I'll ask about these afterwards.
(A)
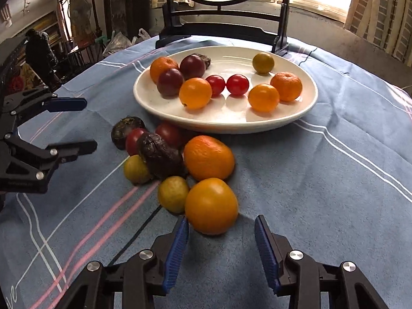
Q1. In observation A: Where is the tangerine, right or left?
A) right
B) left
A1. A

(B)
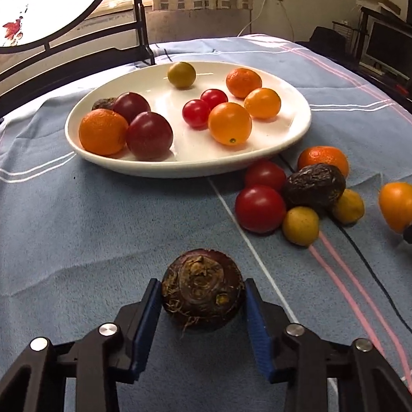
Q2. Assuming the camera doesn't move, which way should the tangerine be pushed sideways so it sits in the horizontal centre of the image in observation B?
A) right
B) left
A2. A

